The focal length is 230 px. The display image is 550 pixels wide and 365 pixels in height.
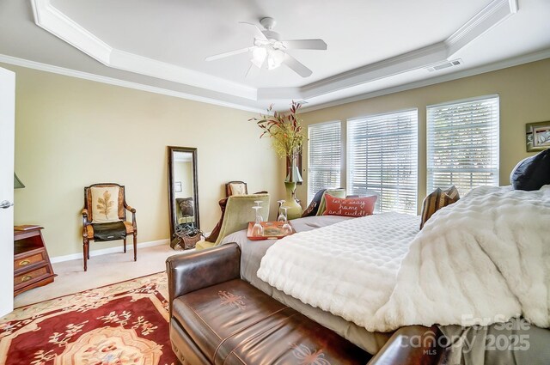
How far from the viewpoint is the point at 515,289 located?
0.75 metres

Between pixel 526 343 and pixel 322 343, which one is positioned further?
pixel 322 343

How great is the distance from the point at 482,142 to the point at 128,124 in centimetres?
534

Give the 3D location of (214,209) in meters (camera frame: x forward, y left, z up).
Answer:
(4.87, 1.26, -0.55)

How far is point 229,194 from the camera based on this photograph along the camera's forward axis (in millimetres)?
4926

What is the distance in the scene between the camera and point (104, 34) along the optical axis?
2787 millimetres

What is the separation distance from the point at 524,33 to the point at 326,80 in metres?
2.47

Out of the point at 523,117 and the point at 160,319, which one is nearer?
the point at 160,319

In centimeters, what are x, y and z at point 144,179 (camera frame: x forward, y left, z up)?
(404, 224, 4)

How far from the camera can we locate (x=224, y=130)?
4.98 m

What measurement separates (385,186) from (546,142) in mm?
1979

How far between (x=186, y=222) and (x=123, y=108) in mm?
2177

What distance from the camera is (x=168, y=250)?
3916mm

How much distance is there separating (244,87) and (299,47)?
7.60 feet

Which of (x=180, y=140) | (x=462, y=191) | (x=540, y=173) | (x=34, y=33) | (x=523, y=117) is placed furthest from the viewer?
(x=180, y=140)

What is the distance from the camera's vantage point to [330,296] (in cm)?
115

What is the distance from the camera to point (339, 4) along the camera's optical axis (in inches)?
90.6

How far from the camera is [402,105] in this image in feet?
13.1

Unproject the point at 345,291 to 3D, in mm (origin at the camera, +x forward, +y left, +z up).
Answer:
(1109, -331, -516)

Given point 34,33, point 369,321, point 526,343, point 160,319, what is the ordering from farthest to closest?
1. point 34,33
2. point 160,319
3. point 369,321
4. point 526,343

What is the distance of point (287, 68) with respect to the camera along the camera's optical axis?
3.72m

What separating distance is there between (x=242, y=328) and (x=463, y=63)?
4.02m

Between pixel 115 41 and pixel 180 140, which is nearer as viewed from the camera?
pixel 115 41
